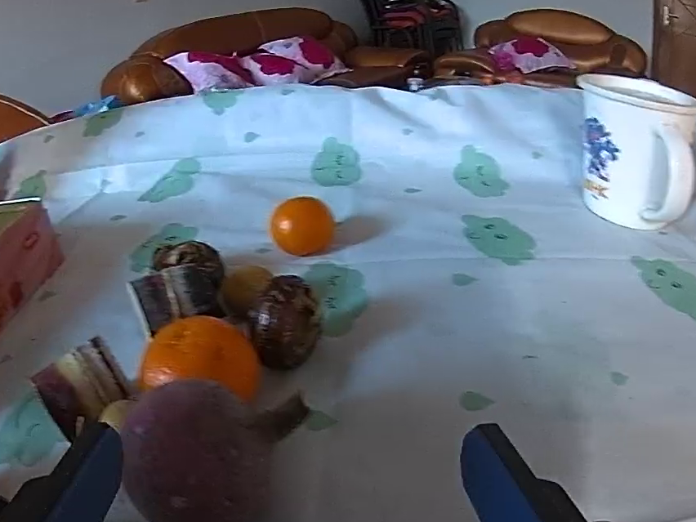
Q1. Trimming the picture strip by strip from its top, does the white mug survive longer than the larger orange located at (194, 348)?
[A] yes
[B] no
A1. [B]

Q2. Does the white mug come after or before the image centre in a right-to-left scan?
[A] after
[B] before
A2. [B]

Q3. Would the white mug take up more room on the table than the dark wrinkled fruit located at (285, 310)?
[A] yes
[B] no
A3. [A]

Q4. If the picture were mirrored vertically, on which side of the dark wrinkled fruit located at (285, 310) would the white mug show up, left or right?
[A] right
[B] left
A4. [A]

Q5. Ranking the objects by how close they appear to the image's bottom edge, closest first, does the dark wrinkled fruit located at (285, 310) rank above the white mug?
[A] yes
[B] no
A5. [A]

Q6. If someone subtracted the length of the dark wrinkled fruit located at (285, 310) from the length of the white mug and got a positive number, did they make an error?
[A] no
[B] yes
A6. [A]

